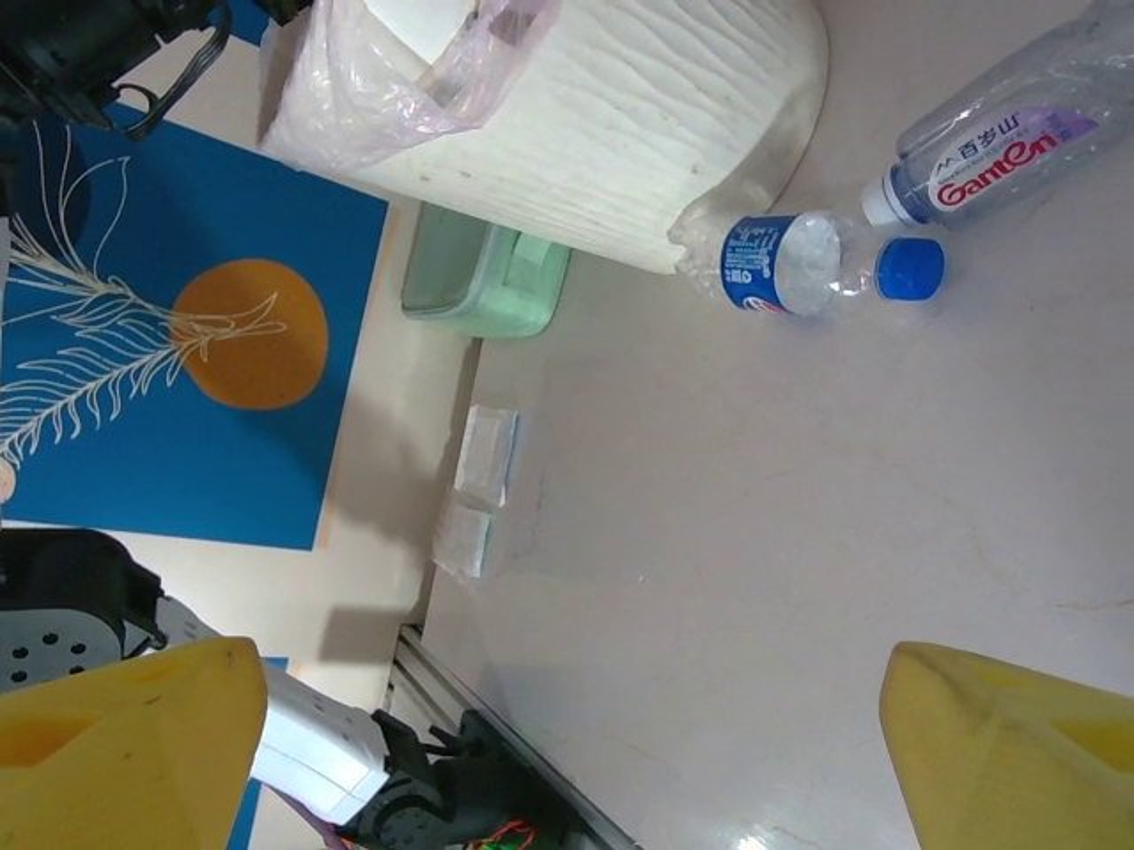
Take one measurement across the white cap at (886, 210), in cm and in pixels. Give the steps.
True size ≈ 3.0 cm
Edge pixels: (871, 183), (900, 234)
Size in the image = sqrt((900 - 871)^2 + (234 - 183)^2) = 59 px
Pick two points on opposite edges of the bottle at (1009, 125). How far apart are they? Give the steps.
True size ≈ 5.6 cm
Edge pixels: (979, 77), (1048, 185)
Size in the image = sqrt((1048 - 979)^2 + (185 - 77)^2) = 128 px
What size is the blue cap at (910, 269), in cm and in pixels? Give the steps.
True size ≈ 3.2 cm
Edge pixels: (876, 269), (943, 269)
Size in the image = 943 - 876 = 67 px
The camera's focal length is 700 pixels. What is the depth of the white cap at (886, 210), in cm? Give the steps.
Distance from the camera = focal length * true size / size in the image = 700 * 3.0 / 59 = 35.6 cm
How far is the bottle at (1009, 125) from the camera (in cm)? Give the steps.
Distance from the camera = focal length * true size / size in the image = 700 * 5.6 / 128 = 30.6 cm
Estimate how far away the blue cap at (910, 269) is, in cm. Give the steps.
Distance from the camera = focal length * true size / size in the image = 700 * 3.2 / 67 = 33.4 cm
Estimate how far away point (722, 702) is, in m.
0.42
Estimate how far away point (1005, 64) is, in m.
0.29
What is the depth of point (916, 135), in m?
0.32
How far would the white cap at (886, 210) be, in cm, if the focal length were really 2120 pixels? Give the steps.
Distance from the camera = focal length * true size / size in the image = 2120 * 3.0 / 59 = 107.8 cm
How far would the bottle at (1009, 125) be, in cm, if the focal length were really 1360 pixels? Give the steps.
Distance from the camera = focal length * true size / size in the image = 1360 * 5.6 / 128 = 59.5 cm
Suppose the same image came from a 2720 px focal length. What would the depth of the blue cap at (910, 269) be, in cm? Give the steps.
Distance from the camera = focal length * true size / size in the image = 2720 * 3.2 / 67 = 129.9 cm
